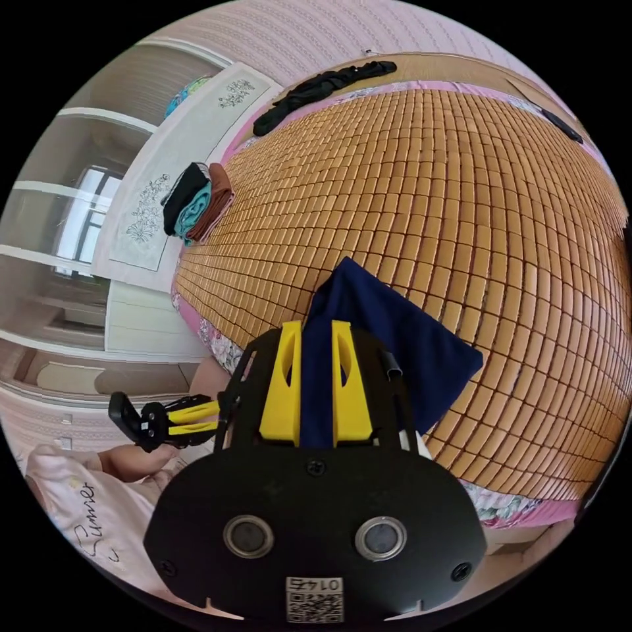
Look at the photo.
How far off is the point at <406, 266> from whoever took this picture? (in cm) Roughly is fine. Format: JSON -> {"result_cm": 24}
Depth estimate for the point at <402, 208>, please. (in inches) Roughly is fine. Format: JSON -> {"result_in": 10}
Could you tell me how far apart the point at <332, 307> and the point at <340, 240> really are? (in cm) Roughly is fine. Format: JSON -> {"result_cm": 13}
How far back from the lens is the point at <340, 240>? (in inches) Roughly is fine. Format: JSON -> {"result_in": 12}
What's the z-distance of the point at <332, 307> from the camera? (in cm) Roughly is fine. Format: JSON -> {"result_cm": 27}
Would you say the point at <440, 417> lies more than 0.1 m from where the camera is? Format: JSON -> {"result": true}
